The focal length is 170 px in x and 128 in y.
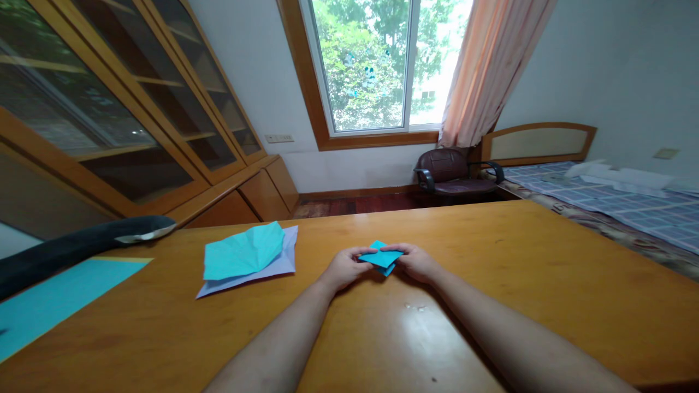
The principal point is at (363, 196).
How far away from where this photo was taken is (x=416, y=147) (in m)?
1.775

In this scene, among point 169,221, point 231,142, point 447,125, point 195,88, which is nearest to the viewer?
point 169,221

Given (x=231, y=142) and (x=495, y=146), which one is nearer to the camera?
(x=231, y=142)

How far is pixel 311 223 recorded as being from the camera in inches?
22.61

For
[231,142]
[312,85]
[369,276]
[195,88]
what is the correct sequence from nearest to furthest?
[369,276]
[195,88]
[231,142]
[312,85]

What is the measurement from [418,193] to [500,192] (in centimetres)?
74.7

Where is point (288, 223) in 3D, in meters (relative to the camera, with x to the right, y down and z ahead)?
(-0.255, 0.124, 0.581)

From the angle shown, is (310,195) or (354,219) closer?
(354,219)

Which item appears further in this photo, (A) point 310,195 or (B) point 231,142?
(A) point 310,195

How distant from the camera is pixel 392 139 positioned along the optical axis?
65.26 inches

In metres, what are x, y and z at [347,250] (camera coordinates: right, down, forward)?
(-0.035, 0.156, 0.368)

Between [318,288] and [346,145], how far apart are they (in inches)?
63.17

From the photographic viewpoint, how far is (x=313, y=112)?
56.57 inches

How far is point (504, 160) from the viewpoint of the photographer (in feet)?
5.412

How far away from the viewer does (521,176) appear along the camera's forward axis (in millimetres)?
1456

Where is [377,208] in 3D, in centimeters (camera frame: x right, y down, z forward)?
(14.6, 18.2, 184.0)

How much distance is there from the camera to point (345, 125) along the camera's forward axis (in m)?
4.940

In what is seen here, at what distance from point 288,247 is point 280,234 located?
7.6 centimetres

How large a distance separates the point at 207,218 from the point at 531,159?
8.390ft

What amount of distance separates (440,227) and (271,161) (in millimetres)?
1459

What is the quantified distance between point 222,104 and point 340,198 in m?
1.440

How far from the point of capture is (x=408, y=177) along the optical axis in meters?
1.898

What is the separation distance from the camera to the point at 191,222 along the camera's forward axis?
72.3cm
